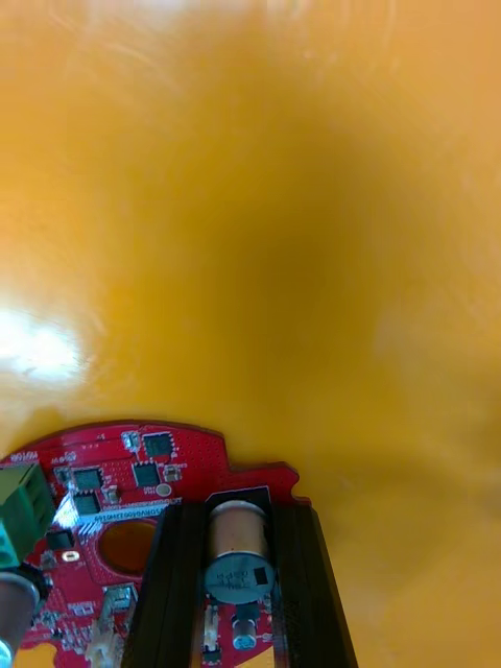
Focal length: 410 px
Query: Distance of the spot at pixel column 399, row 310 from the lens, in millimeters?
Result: Estimated at 80 mm.
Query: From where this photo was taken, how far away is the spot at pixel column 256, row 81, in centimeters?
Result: 6.1 cm.
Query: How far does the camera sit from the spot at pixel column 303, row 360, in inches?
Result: That's 3.4 in.
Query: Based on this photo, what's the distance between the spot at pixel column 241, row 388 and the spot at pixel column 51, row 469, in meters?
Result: That's roughly 0.049 m.
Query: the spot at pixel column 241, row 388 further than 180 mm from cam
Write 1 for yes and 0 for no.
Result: 0
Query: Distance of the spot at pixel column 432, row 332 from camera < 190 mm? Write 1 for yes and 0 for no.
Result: 1
